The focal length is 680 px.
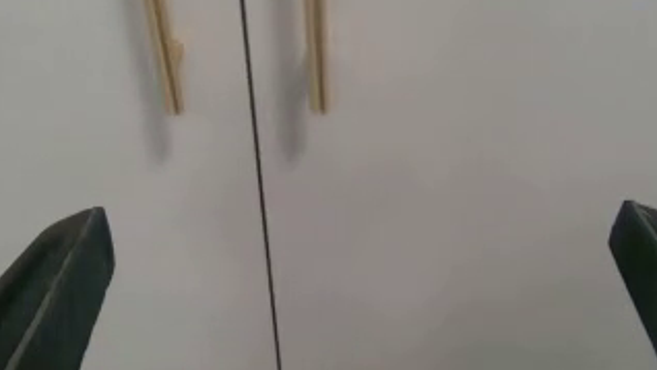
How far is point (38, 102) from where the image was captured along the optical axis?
0.403 m

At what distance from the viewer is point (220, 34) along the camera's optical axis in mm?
385

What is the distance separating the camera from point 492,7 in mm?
379

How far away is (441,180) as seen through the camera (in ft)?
1.464

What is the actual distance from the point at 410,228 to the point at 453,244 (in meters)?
0.036

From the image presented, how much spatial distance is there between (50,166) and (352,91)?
19.9 centimetres

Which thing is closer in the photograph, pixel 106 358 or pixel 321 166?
pixel 321 166

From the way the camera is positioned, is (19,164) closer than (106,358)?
Yes

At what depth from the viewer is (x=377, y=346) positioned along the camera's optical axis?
21.31 inches

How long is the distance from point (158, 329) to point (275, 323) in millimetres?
94

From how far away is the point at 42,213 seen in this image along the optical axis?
1.481 feet

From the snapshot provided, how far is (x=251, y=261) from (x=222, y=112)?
122 millimetres

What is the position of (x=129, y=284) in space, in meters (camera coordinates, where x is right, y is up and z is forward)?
(-0.149, -0.074, 0.493)

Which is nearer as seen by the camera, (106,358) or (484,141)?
(484,141)

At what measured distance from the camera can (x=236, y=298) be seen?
1.658 feet

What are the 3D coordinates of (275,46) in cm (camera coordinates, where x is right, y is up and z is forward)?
(-3.0, 7.7, 39.0)

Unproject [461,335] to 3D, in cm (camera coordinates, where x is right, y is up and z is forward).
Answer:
(10.8, -12.2, 53.4)

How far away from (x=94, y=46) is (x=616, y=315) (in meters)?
0.426

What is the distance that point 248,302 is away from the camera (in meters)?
0.507

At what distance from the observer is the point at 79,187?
44.0cm

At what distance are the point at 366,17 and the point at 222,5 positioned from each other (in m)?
0.079
